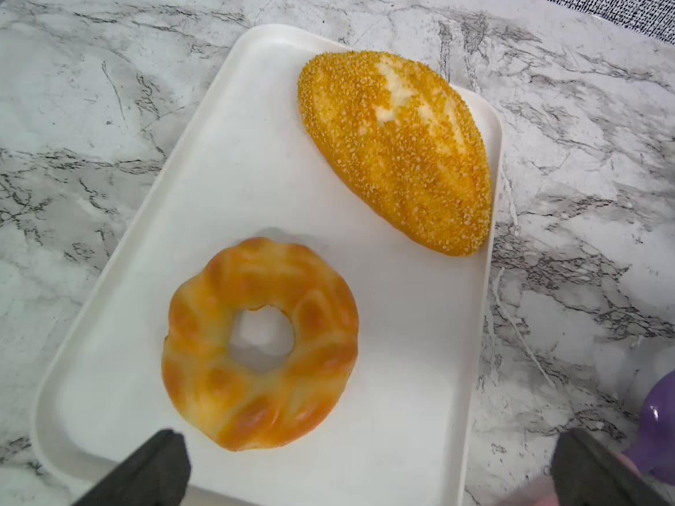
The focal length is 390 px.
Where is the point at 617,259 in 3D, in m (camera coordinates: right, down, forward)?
(0.213, 0.004, 0.281)

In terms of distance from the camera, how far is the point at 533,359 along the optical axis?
24.9cm

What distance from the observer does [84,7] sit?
0.986ft

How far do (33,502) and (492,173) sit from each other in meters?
0.321

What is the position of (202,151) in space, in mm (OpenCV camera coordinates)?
(-91, -65, 268)

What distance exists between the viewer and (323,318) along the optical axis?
215 mm

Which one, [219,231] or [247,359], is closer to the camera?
[247,359]

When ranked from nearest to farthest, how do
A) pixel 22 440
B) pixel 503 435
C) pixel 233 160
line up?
pixel 22 440 < pixel 503 435 < pixel 233 160

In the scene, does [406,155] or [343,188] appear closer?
[406,155]

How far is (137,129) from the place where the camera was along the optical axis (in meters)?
0.272

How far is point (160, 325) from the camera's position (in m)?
0.229

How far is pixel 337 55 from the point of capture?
0.856 feet

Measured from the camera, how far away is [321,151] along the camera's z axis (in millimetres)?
262

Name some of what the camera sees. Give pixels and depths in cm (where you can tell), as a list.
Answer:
- seeded loaf (398, 150): 22.9 cm
- ring-shaped bread (259, 341)
- white tray (216, 174): 26.3 cm

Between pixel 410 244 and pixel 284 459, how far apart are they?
14.0cm

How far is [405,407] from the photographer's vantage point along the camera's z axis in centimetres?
22.8

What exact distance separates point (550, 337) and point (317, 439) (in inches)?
6.41

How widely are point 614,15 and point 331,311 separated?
448 mm
